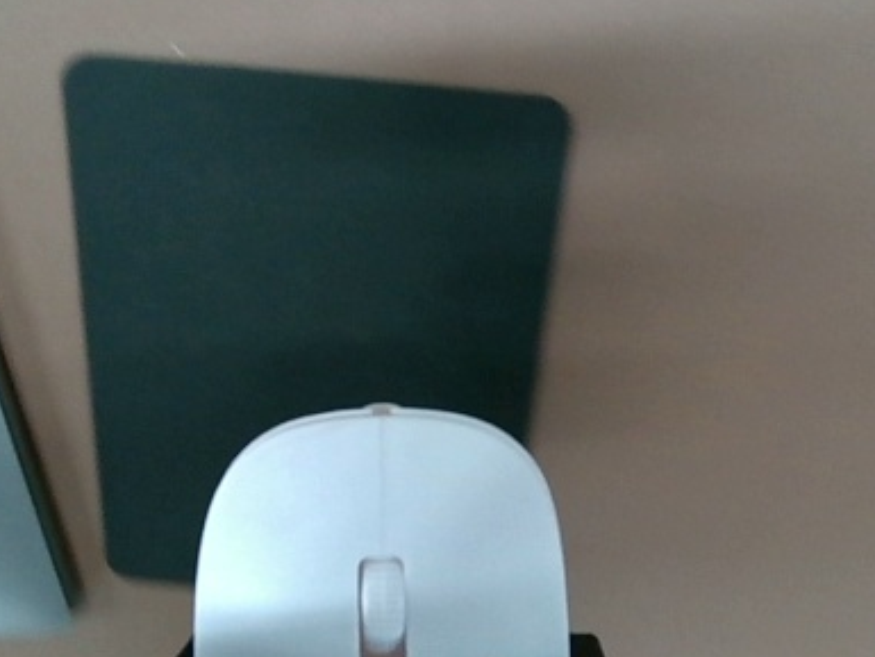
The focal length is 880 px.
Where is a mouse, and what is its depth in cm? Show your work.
Position in the image: (382, 580)
Edge pixels: (194, 641), (567, 641)
Apparent size = 567 - 194 = 373 px
True size ~ 6.0 cm
Distance = focal length * true size / apparent size = 880 * 6.0 / 373 = 14.2 cm
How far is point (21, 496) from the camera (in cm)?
33.2
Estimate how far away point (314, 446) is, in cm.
14.2
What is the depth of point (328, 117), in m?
0.28
